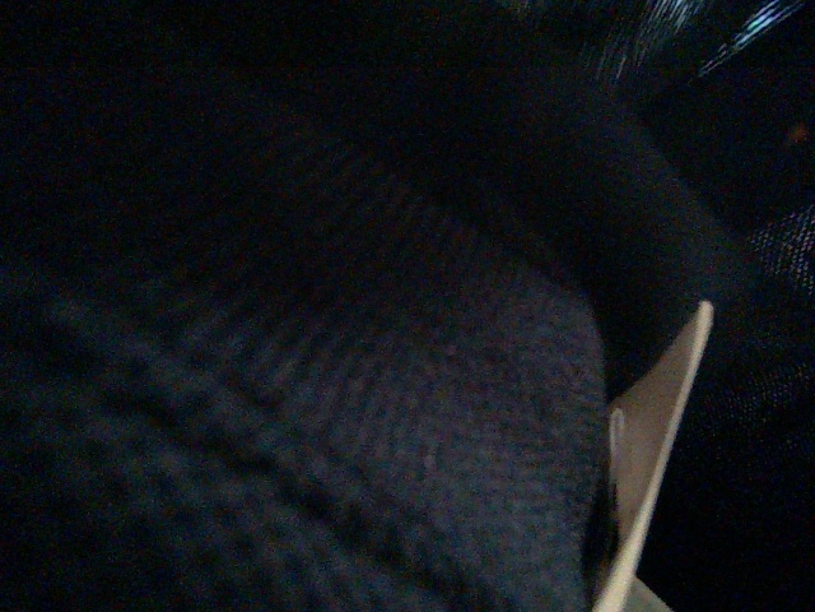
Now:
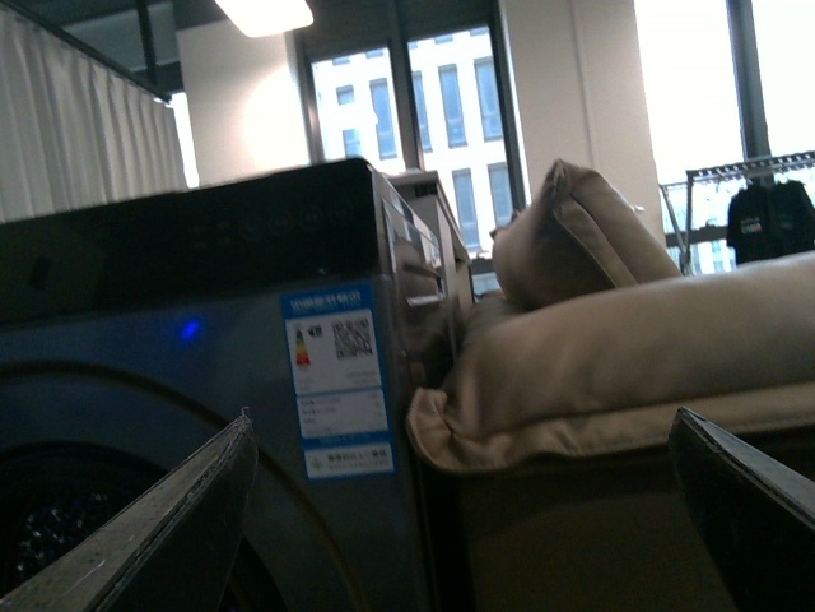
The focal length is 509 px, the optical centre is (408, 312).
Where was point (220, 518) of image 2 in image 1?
on the gripper
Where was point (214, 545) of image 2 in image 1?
on the gripper
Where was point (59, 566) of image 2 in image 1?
on the gripper
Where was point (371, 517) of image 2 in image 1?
out of view
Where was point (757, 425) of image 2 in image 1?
out of view
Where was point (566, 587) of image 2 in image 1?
out of view
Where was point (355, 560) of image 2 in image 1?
out of view
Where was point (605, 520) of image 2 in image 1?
out of view
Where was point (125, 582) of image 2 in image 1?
on the gripper
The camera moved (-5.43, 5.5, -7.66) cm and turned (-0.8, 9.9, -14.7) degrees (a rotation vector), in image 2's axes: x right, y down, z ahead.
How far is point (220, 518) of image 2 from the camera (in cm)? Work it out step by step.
Match in image 1: it moves with the camera, so can't triangulate
Depth ~ 8.3 cm
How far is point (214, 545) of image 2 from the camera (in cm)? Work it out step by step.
Match in image 1: it moves with the camera, so can't triangulate
Depth ~ 8.1 cm
